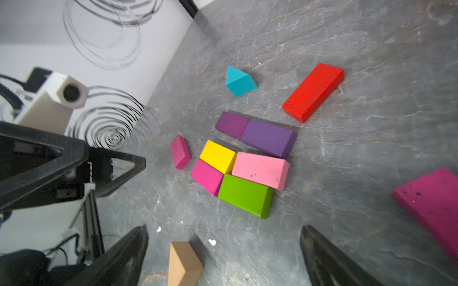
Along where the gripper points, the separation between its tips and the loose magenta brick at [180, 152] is 18 centimetres.
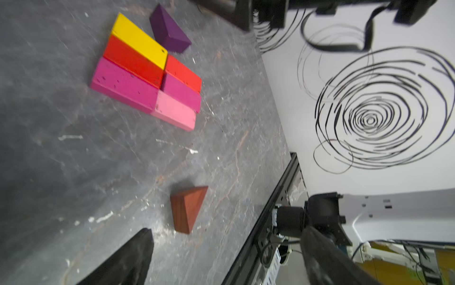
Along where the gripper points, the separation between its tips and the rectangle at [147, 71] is 15 centimetres.
